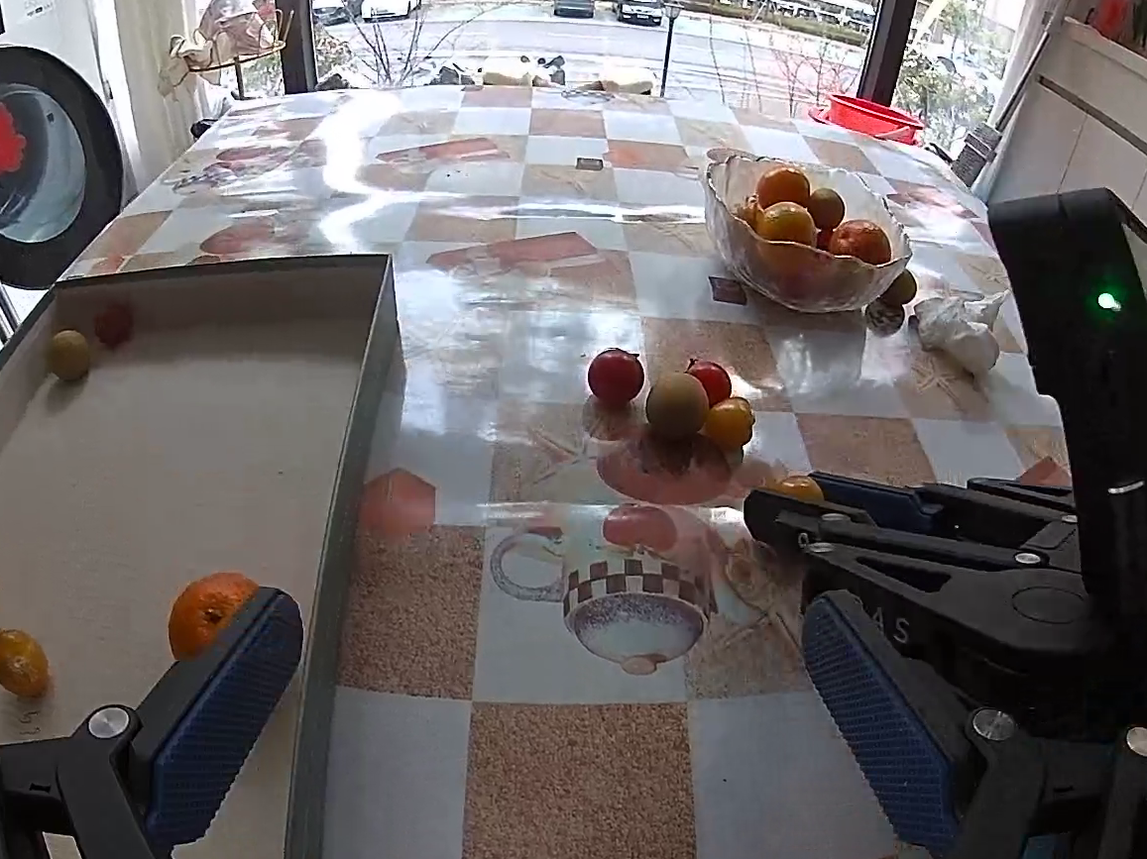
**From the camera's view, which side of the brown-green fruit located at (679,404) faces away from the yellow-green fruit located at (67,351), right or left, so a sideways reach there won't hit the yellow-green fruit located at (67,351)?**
right

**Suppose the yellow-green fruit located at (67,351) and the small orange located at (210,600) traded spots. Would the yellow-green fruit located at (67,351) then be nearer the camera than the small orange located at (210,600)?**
yes

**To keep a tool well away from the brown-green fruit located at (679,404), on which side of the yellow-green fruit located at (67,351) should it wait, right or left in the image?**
left

